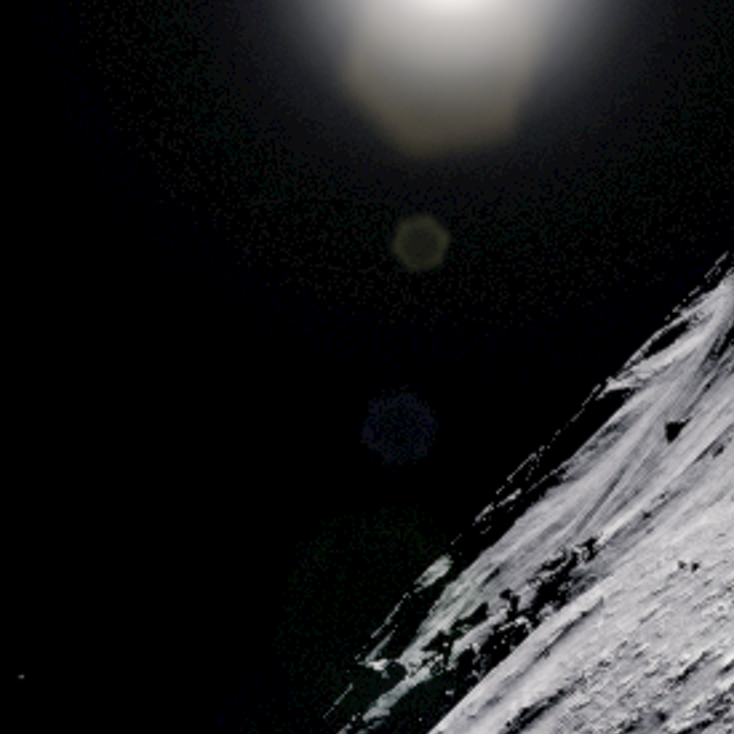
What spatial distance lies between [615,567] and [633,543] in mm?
2496

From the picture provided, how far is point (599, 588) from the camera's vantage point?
5045mm

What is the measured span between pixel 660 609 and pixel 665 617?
0.61ft

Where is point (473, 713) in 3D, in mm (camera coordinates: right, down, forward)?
(599, 1864, 4688)

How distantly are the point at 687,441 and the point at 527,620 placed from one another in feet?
64.6

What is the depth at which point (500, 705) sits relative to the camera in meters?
4.29

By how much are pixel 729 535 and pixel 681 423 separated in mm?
70647

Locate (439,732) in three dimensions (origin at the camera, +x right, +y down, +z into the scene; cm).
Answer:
(44, 212, 507)

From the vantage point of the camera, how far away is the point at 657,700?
249cm

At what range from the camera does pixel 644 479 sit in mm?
57812

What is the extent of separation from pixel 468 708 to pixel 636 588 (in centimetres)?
139

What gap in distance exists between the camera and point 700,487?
111 feet

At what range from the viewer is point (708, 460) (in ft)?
126

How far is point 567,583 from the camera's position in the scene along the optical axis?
39522 mm

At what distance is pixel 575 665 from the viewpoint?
3725 mm

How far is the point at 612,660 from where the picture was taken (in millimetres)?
3295

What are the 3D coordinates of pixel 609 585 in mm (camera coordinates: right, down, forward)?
(1399, 1234, 4845)
